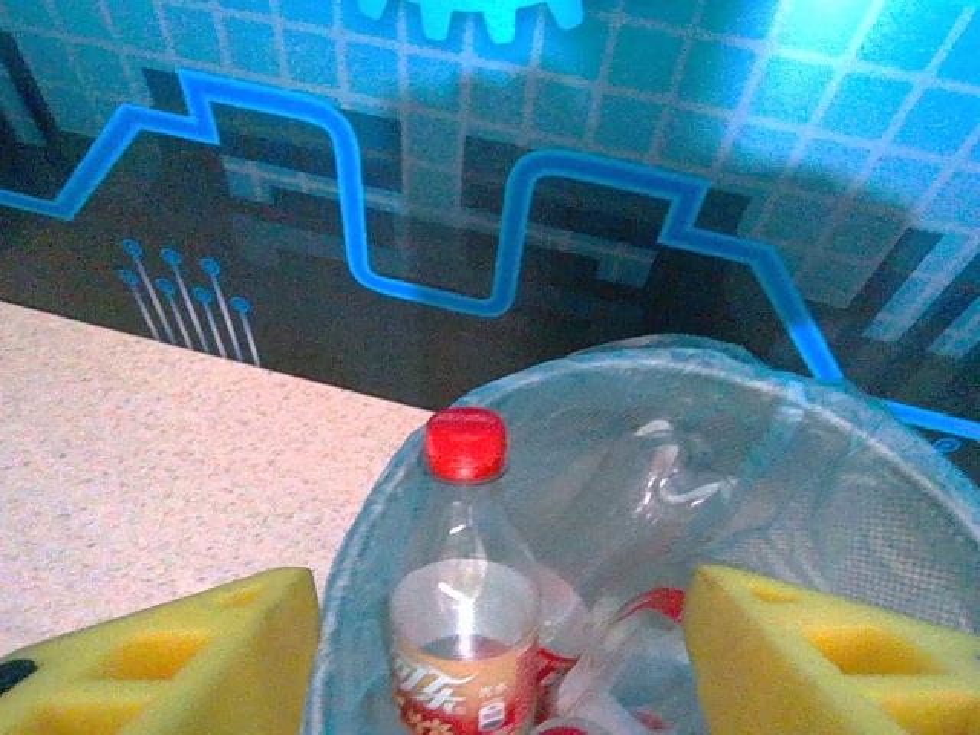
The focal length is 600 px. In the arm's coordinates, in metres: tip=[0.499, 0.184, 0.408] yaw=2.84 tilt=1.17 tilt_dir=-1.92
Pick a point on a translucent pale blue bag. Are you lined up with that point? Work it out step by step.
Translucent pale blue bag: pixel (852, 509)
Spot straight below the gripper: below the picture
Offset right in the picture: about 0.170 m
Offset up in the picture: about 0.093 m
Picture right, in the arm's axes = (cos(yaw), sin(yaw)) = (cos(2.84), sin(2.84)) = (-0.955, 0.297)
Picture up, in the arm's axes = (-sin(yaw), cos(yaw)) = (-0.297, -0.955)
Move = offset right * picture right + offset up * picture up = 0.170 * (-0.955, 0.297) + 0.093 * (-0.297, -0.955) = (-0.190, -0.038) m
Target = tip + move = (0.499, 0.184) + (-0.190, -0.038) = (0.309, 0.146) m
Length of the move = sqrt((-0.190)^2 + (-0.038)^2) = 0.194 m
Lined up (within 0.02 m)? 0.194 >= 0.02, so no
